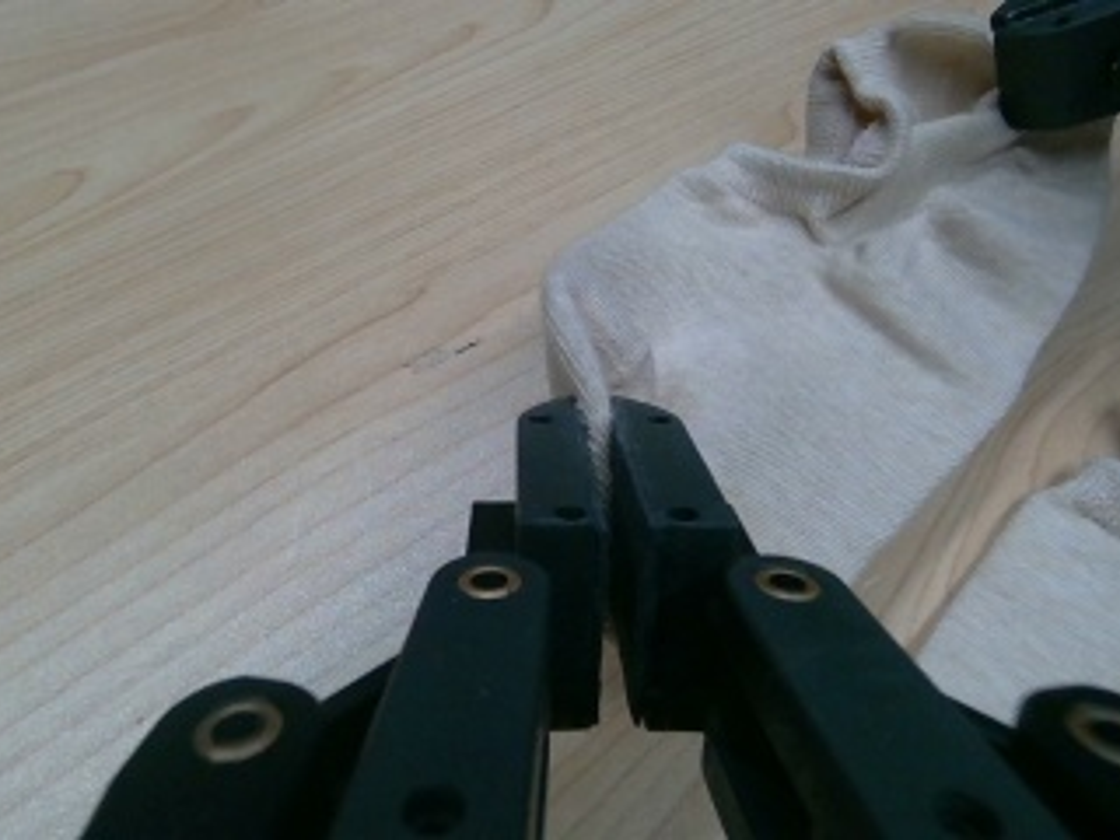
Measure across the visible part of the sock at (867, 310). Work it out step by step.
True size ≈ 7.9 cm
Edge pixels: (711, 163), (989, 424)
Size in the image = √((989 − 711)² + (424 − 163)²) = 381 px
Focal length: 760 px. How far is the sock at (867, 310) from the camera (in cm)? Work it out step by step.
Distance from the camera = focal length × true size / size in the image = 760 × 7.9 / 381 = 15.8 cm
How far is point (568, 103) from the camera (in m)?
0.23
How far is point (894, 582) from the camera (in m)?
0.14
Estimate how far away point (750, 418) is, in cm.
13.3
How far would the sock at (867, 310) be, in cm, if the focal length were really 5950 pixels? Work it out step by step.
Distance from the camera = focal length × true size / size in the image = 5950 × 7.9 / 381 = 123.4 cm
